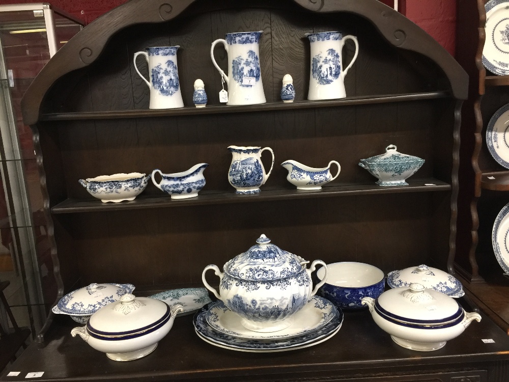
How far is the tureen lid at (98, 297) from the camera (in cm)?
143.8
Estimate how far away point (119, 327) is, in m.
1.25
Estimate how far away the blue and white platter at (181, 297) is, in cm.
161.1
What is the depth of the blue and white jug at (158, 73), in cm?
145.7
